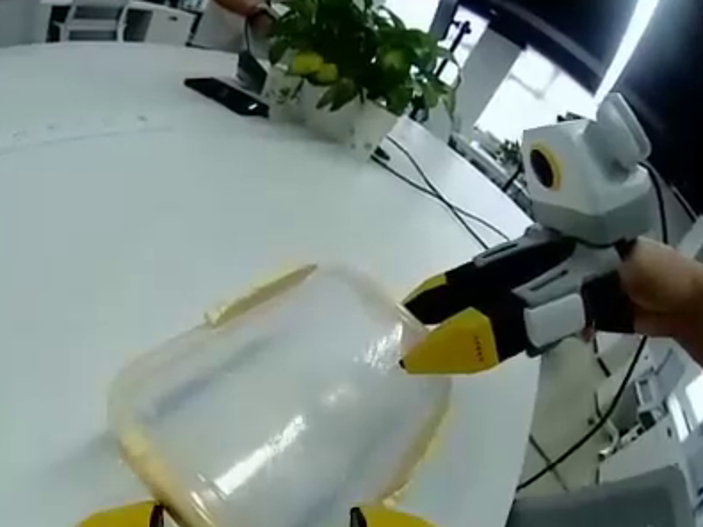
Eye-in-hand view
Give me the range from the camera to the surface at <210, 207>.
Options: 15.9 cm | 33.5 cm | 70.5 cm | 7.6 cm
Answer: 33.5 cm
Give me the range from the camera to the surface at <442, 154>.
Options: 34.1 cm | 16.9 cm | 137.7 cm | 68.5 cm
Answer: 137.7 cm
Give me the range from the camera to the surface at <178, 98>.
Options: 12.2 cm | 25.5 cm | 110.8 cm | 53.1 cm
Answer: 53.1 cm
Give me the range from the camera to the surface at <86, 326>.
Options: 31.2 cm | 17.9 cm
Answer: 17.9 cm
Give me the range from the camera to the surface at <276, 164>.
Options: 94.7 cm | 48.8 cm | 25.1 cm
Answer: 48.8 cm
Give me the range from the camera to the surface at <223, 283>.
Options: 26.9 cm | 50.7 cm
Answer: 26.9 cm
